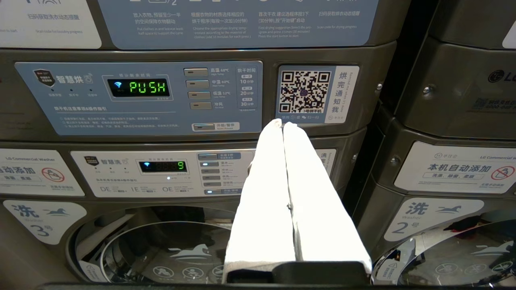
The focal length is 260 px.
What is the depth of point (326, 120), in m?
0.375
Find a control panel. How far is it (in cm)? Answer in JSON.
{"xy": [137, 96], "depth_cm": 32.8}
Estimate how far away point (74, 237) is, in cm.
59.1
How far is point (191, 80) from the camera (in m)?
0.315
